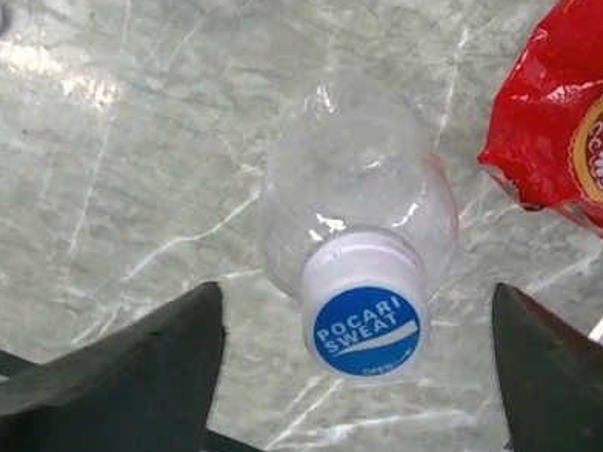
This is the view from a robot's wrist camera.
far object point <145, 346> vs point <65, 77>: Point <65, 77>.
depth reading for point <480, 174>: 33.6 centimetres.
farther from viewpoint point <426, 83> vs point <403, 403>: Point <403, 403>.
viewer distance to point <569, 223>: 34.4 centimetres.
